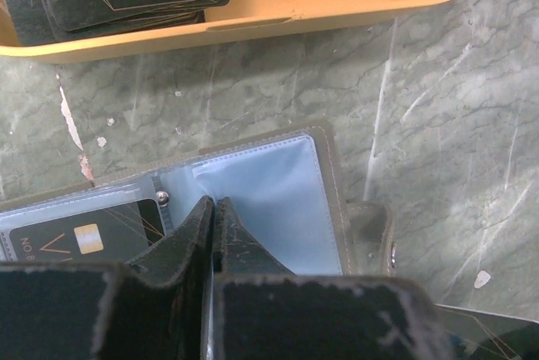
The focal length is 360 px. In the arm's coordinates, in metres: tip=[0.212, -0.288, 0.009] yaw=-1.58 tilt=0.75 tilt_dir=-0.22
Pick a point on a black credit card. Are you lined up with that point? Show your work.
Black credit card: pixel (108, 234)
Spot straight below the gripper: (213, 200)
Error right in the image ≈ -0.043 m
Error up in the image ≈ -0.009 m
Image right, in the arm's axes = (cos(yaw), sin(yaw)) = (cos(-1.58), sin(-1.58)) = (-0.009, -1.000)
Image up, in the arm's axes = (-sin(yaw), cos(yaw)) = (1.000, -0.009)
Move = error right × image right + error up × image up = -0.043 × (-0.009, -1.000) + (-0.009) × (1.000, -0.009) = (-0.009, 0.043) m
New position = tip + move = (0.212, -0.288) + (-0.009, 0.043) = (0.203, -0.245) m
Length of the move = √((-0.009)² + 0.043²) = 0.044 m
Lined up (within 0.02 m)? 0.044 ≥ 0.02, so no
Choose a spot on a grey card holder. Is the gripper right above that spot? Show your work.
Grey card holder: pixel (272, 170)
Spot straight below the gripper: (213, 200)
Error right in the image ≈ 0.021 m
Error up in the image ≈ 0.015 m
Image right, in the arm's axes = (cos(yaw), sin(yaw)) = (cos(-1.58), sin(-1.58)) = (-0.009, -1.000)
Image up, in the arm's axes = (-sin(yaw), cos(yaw)) = (1.000, -0.009)
Move = error right × image right + error up × image up = 0.021 × (-0.009, -1.000) + 0.015 × (1.000, -0.009) = (0.015, -0.021) m
New position = tip + move = (0.212, -0.288) + (0.015, -0.021) = (0.227, -0.309) m
Length of the move = √(0.015² + (-0.021)²) = 0.026 m
Lined up (within 0.02 m)? 0.026 ≥ 0.02, so no
